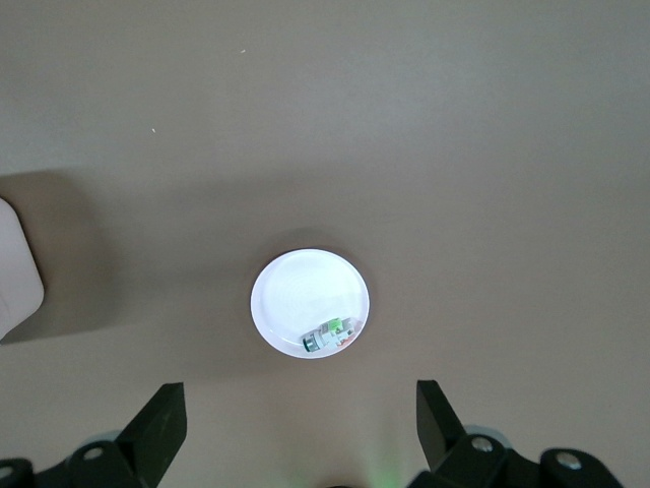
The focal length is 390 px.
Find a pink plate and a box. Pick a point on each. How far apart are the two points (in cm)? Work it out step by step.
Pink plate: at (295, 295), depth ≈ 62.2 cm
Box: at (15, 275), depth ≈ 54.4 cm
Gap across the image ≈ 38.6 cm
Depth gap = 62.2 − 54.4 = 7.8 cm
Total distance = √(gap across the image² + depth gap²) = √(38.6² + 7.8²) = 39.4 cm
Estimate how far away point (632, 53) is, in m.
0.545
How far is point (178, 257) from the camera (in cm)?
60.8
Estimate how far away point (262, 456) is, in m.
0.707
